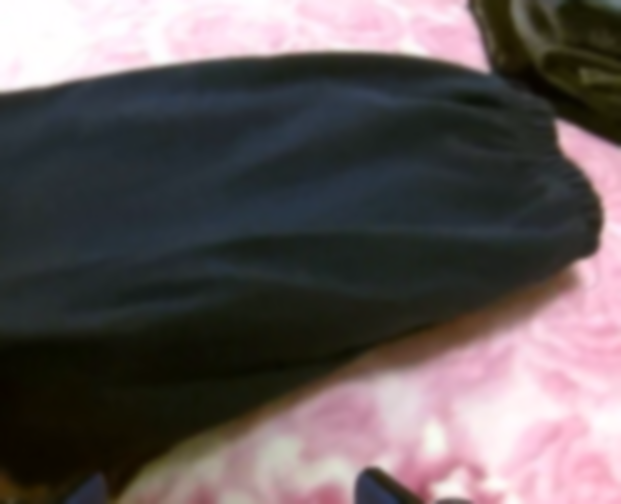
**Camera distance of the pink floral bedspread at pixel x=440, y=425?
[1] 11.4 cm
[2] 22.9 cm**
2

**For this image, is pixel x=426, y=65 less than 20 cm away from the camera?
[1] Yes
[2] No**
2

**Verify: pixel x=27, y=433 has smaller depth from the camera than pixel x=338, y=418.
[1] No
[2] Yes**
2

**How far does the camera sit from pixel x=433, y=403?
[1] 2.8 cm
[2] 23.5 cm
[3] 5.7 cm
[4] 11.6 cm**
2

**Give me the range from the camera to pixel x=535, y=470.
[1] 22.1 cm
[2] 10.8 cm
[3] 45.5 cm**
1

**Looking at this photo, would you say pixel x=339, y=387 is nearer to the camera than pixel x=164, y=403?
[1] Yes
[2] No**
2

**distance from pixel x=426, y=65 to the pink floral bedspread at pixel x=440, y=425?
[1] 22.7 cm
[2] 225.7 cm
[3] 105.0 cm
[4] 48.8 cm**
1

